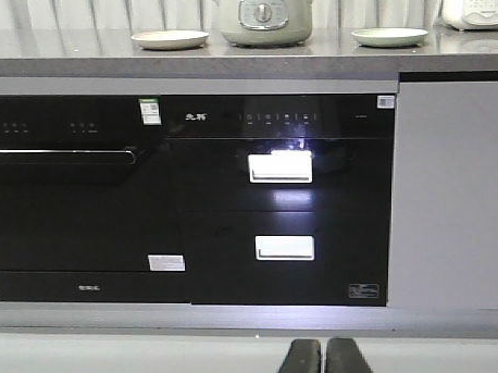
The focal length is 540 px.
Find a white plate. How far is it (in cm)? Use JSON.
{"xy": [381, 37], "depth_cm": 131.7}
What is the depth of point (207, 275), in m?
1.573
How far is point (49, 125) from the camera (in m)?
1.377
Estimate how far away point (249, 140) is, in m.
1.374
